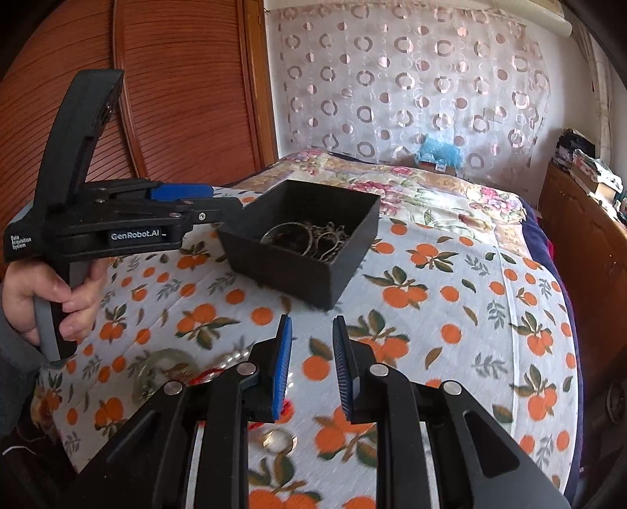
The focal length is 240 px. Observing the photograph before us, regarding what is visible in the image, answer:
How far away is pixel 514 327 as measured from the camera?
17.0 cm

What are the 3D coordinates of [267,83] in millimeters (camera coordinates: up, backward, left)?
(1656, -1725, 411)

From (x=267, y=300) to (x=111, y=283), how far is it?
0.820 ft

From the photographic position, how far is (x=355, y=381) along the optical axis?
0.244 ft

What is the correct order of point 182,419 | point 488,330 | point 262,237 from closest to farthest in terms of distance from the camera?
point 182,419 → point 488,330 → point 262,237

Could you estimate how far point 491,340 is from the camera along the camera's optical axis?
0.546ft

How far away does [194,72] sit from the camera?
27.94 inches

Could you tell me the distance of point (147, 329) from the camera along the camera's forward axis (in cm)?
20.3

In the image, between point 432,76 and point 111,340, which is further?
point 432,76

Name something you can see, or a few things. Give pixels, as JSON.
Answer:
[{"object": "pale greenish bangle", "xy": [165, 372]}, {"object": "small ring", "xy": [279, 439]}]

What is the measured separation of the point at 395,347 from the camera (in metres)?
0.18

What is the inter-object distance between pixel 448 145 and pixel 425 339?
1924mm

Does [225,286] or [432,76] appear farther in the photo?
[432,76]

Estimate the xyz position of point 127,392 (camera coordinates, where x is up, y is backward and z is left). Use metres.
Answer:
(-0.116, -0.148, 0.167)

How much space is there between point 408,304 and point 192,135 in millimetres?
1085

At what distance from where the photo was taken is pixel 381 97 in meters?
1.52

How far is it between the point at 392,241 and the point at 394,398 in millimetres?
241

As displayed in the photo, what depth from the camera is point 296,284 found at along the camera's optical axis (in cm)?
20.9
